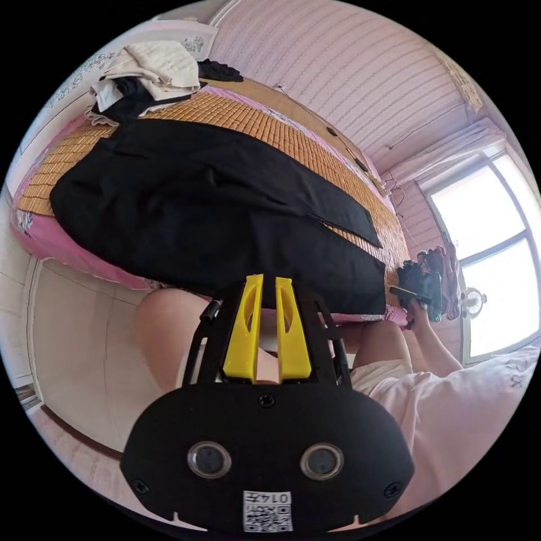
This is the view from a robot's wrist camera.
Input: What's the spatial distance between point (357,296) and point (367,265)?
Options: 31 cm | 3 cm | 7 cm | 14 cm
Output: 14 cm
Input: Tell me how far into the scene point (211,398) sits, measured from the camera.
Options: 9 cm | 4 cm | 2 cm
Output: 4 cm
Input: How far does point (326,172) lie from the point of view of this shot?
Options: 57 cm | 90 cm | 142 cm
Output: 57 cm
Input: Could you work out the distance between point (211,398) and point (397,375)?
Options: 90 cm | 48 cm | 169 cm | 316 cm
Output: 48 cm
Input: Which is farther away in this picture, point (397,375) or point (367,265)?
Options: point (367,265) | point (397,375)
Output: point (367,265)
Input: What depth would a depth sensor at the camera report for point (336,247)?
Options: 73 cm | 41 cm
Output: 41 cm
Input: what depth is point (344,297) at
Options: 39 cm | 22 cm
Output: 39 cm
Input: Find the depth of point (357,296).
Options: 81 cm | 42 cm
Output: 42 cm
